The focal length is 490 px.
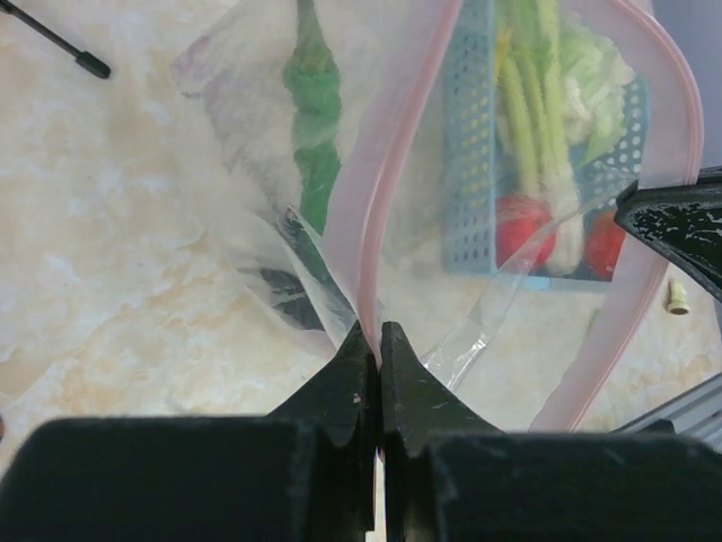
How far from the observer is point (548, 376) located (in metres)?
0.52

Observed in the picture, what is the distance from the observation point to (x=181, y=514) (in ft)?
0.10

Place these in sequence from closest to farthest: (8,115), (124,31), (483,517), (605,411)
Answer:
(483,517)
(8,115)
(124,31)
(605,411)

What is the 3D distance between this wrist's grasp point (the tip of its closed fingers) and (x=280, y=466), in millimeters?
117

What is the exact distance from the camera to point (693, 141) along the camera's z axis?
142mm

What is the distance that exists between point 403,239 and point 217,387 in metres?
0.21

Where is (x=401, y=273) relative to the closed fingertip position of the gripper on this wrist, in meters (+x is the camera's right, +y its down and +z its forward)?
(0.032, -0.017, 0.302)

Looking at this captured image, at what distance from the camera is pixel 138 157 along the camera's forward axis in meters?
0.38

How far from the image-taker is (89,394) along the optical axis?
0.35 meters

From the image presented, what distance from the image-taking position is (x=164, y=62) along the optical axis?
390 millimetres

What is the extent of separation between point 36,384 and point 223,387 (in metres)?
0.13

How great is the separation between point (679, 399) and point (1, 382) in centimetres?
71.6

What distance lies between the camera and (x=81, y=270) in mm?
358

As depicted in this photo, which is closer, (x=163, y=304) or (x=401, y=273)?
(x=163, y=304)

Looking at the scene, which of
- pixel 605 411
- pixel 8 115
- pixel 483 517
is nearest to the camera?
pixel 483 517

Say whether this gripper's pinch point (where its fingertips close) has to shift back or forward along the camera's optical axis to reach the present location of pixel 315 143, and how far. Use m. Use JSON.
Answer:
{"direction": "forward", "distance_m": 0.207}

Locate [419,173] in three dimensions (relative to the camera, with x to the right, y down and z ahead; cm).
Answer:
(5.6, -9.3, 46.2)

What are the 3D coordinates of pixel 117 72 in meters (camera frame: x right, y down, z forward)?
(-0.185, -0.151, 0.376)

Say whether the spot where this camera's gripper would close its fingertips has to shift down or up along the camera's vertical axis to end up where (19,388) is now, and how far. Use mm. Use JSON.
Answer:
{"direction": "down", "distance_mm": 62}

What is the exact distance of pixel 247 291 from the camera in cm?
40.3

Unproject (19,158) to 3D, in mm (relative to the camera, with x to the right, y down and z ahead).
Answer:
(-240, -79, 348)

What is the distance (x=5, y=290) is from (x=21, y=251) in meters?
0.03

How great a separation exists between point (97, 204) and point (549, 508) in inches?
15.70

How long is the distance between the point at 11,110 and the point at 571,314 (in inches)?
21.52

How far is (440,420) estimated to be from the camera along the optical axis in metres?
0.08

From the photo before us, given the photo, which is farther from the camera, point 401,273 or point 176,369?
point 401,273

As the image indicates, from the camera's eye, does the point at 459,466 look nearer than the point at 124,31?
Yes
